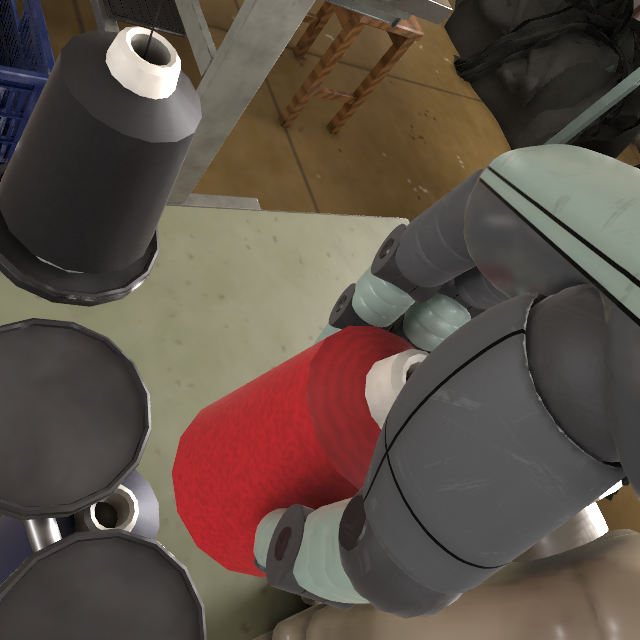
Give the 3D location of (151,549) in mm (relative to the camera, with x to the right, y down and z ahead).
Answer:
(-74, 101, 257)

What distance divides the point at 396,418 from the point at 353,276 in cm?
51.1

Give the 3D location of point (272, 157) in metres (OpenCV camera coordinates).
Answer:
(-0.148, -0.507, 1.824)

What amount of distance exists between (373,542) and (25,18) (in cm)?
140.9

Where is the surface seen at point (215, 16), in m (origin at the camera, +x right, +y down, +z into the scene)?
(-0.356, -1.034, 1.992)

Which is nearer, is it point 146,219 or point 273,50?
point 146,219

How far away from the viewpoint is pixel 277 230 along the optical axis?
0.581 meters

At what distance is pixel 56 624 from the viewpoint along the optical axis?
226 mm

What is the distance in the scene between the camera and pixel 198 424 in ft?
0.740

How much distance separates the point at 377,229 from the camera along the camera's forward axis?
2.208 ft

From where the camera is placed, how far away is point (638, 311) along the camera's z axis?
78 mm

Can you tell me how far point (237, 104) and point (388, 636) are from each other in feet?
3.626

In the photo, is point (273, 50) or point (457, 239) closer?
point (457, 239)

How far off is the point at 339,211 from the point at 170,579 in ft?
5.579

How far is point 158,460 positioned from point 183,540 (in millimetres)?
57

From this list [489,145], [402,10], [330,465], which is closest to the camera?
[330,465]

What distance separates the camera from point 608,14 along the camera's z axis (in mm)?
2525

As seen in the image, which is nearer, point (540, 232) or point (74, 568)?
point (540, 232)

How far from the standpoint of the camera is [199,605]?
25.6 cm

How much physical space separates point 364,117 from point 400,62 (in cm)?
56.4

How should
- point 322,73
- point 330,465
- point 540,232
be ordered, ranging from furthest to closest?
point 322,73 → point 330,465 → point 540,232

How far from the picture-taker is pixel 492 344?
93 millimetres

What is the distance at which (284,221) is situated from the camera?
59.3 cm
